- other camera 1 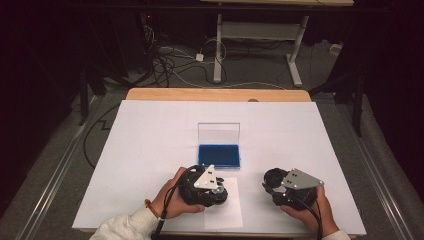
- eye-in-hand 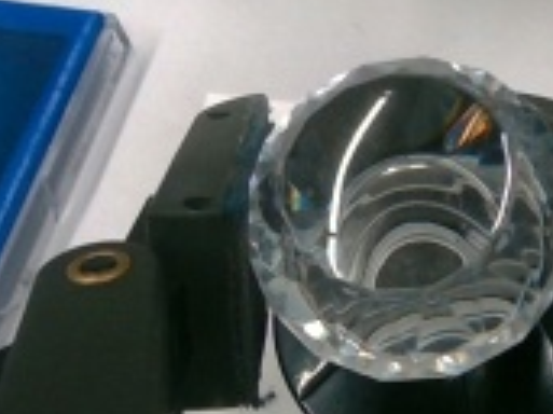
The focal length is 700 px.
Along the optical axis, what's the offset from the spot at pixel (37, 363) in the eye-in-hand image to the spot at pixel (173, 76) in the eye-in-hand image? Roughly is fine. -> I'd say 14 centimeters.
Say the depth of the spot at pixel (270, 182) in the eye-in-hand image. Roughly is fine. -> 9 centimeters from the camera.
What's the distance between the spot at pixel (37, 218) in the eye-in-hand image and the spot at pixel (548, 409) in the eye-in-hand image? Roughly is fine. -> My estimate is 13 centimeters.
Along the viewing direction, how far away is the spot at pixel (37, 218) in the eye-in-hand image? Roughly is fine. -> Looks like 18 centimeters.
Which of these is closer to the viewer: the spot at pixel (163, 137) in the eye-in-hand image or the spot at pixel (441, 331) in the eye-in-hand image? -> Pretty sure it's the spot at pixel (441, 331) in the eye-in-hand image.
